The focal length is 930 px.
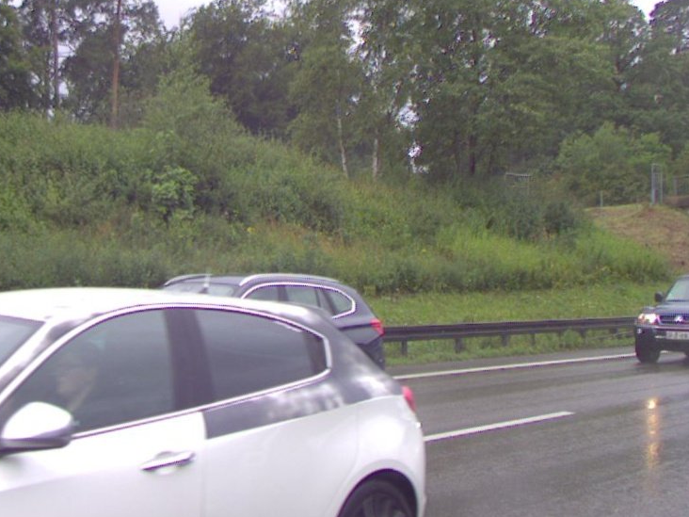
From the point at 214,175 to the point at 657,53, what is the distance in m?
66.9

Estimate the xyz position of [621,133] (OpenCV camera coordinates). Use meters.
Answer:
(18.85, -8.41, 71.72)

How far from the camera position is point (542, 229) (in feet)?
113

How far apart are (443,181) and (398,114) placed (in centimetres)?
456

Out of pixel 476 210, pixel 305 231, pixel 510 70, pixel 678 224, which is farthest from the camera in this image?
pixel 678 224

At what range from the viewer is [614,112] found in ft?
269

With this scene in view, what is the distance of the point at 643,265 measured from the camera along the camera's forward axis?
3550 cm

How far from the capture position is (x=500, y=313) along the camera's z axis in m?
25.2

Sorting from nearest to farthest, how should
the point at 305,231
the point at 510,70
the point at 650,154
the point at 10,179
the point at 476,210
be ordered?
the point at 10,179 → the point at 305,231 → the point at 476,210 → the point at 510,70 → the point at 650,154

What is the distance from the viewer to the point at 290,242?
2175 cm

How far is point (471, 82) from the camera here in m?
34.7

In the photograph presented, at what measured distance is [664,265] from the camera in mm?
36727

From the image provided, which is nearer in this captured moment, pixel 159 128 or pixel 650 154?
pixel 159 128

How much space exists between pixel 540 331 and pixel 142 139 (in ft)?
35.1

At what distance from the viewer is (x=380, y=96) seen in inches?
1245

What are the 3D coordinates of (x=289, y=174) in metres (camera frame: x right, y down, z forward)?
(-1.65, -2.36, 27.62)

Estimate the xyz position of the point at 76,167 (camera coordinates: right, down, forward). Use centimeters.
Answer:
(-622, -209, 2117)

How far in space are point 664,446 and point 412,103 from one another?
30646 mm

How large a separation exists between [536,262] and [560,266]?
1.42 meters

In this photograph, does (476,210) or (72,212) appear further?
(476,210)

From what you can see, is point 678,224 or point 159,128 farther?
point 678,224

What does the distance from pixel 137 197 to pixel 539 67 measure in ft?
61.8

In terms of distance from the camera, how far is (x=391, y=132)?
1272 inches
